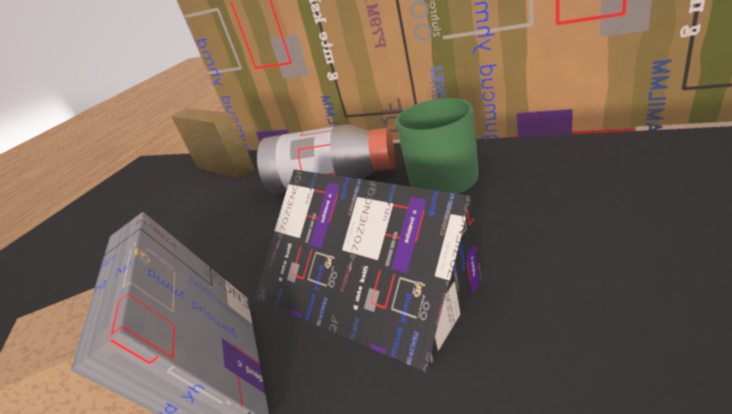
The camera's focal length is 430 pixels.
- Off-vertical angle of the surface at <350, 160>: 12 deg
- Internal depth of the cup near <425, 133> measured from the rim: 1.8 inches
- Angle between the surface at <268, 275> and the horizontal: 41 deg
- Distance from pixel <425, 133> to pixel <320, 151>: 3.2 inches
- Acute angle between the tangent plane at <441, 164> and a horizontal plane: 89 deg
